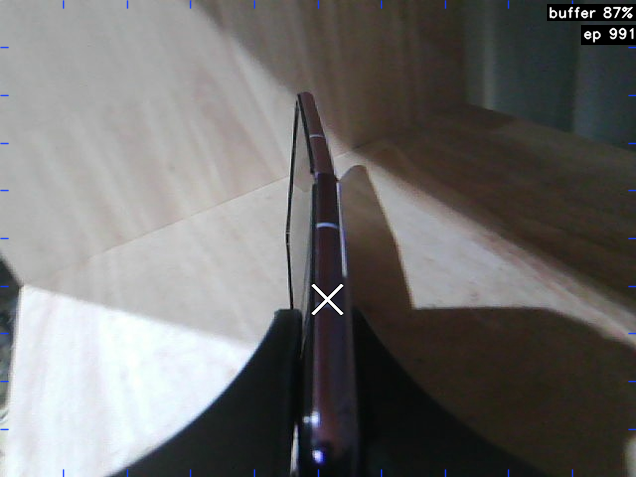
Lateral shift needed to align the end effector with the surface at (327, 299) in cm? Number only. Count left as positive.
-0.1
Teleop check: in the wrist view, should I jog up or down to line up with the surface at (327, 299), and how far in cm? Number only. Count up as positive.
2.6
